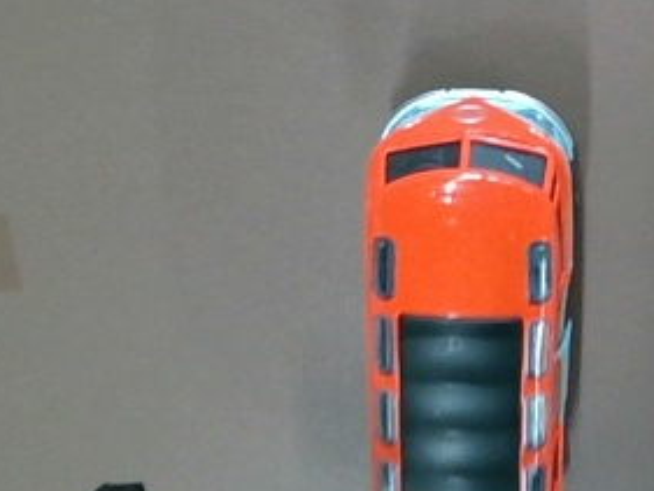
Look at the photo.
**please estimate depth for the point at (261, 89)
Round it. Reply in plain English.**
It's 25 centimeters away.

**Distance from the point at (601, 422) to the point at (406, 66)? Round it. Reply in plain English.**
Estimated: 12 centimeters.

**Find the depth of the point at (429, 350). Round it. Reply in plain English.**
Its depth is about 20 centimeters.

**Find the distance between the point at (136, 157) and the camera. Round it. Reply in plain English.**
About 26 centimeters.

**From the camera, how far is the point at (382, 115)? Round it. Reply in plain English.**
Approximately 24 centimeters.

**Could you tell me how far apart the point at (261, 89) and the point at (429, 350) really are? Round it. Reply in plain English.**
9 centimeters or so.

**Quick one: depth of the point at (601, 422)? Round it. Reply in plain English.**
About 26 centimeters from the camera.

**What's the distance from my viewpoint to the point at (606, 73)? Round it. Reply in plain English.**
Its depth is about 23 centimeters.

